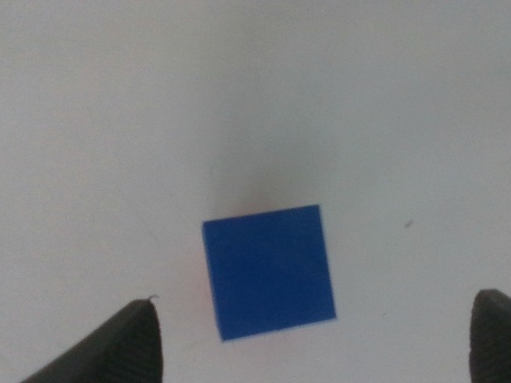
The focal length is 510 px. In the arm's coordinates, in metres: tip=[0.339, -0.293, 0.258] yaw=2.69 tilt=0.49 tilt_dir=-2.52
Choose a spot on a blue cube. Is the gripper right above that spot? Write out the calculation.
Blue cube: pixel (271, 271)
Spot straight below the gripper: (255, 292)
Offset right in the image ≈ 0.007 m
Offset up in the image ≈ 0.009 m
Image right, in the arm's axes = (cos(yaw), sin(yaw)) = (cos(2.69), sin(2.69)) = (-0.900, 0.436)
Image up, in the arm's axes = (-sin(yaw), cos(yaw)) = (-0.436, -0.900)
Move = offset right × image right + offset up × image up = 0.007 × (-0.900, 0.436) + 0.009 × (-0.436, -0.900) = (-0.010, -0.005) m
Goal = tip + move = (0.339, -0.293) + (-0.010, -0.005) = (0.329, -0.298) m
Length of the move = √((-0.010)² + (-0.005)²) = 0.011 m
Lined up (within 0.02 m)? 0.011 < 0.02, so yes
